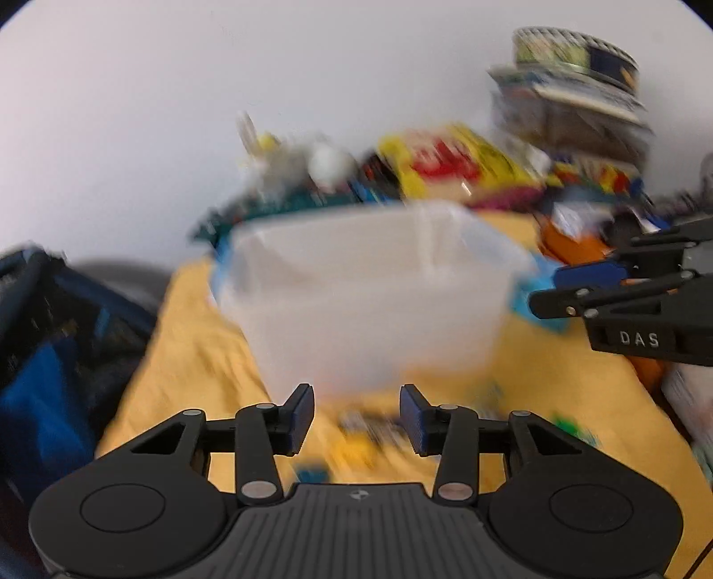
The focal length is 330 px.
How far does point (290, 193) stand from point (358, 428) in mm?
501

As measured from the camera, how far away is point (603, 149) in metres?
0.459

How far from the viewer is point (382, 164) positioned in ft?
2.037

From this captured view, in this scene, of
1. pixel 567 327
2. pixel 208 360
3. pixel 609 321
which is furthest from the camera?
pixel 567 327

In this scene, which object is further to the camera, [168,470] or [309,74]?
[309,74]

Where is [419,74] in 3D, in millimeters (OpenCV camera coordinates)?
(141, -523, 582)

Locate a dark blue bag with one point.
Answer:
(48, 338)

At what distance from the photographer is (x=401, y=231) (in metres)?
0.402

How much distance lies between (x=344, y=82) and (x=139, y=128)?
19.05 inches

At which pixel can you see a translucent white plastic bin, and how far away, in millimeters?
(369,293), 238 millimeters

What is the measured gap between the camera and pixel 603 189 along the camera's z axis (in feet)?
1.571

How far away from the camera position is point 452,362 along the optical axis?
0.326m

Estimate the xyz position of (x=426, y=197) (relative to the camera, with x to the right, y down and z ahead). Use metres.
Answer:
(0.116, -0.187, 0.509)

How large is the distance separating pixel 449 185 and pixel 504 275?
0.293m

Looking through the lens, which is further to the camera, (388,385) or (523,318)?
(523,318)

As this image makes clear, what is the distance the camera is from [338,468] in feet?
0.853

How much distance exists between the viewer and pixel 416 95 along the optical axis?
615 mm

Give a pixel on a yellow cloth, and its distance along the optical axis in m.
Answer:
(195,348), 0.362 m

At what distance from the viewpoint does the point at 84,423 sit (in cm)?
39.8

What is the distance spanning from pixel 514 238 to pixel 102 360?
0.917m
